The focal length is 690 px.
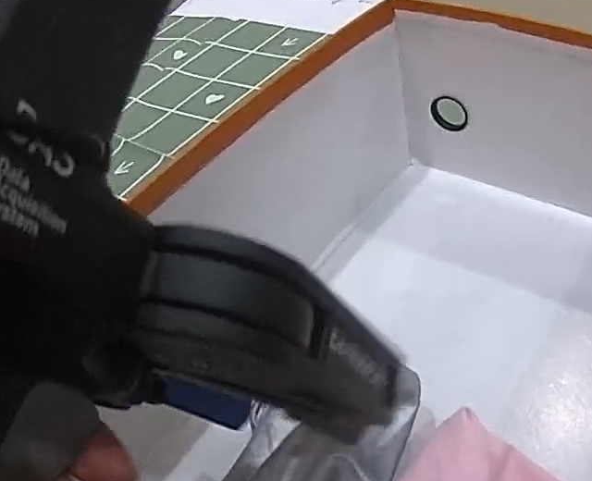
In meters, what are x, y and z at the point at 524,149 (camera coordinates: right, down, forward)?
(0.121, -0.051, 0.357)

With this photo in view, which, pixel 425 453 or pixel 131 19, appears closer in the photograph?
pixel 131 19

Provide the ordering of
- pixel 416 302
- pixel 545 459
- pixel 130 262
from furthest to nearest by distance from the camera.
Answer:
pixel 416 302 → pixel 545 459 → pixel 130 262

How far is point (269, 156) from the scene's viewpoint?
0.31 metres

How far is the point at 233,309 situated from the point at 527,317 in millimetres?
226

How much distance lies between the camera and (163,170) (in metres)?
0.27

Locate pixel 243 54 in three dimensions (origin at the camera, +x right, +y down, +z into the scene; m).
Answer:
(-0.048, -0.161, 0.584)

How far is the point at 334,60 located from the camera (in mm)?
328

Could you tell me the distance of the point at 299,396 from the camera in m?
0.15

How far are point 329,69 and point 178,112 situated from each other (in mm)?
234

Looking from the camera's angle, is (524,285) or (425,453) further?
(524,285)

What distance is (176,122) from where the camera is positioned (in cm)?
52.3

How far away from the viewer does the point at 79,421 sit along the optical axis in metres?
0.15

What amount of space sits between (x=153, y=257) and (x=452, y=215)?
0.27 metres

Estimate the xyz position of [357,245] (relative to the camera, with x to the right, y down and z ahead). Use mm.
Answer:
(33, 3, 377)

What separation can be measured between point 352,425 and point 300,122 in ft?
0.59

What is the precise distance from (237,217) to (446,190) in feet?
0.47

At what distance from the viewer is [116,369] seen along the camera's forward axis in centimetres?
14.1

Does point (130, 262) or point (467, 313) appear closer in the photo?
point (130, 262)

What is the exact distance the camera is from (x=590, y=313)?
0.31m

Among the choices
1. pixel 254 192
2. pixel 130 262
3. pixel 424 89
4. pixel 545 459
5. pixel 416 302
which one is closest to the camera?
pixel 130 262

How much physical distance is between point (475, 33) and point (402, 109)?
74 millimetres

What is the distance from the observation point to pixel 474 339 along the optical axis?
0.32m
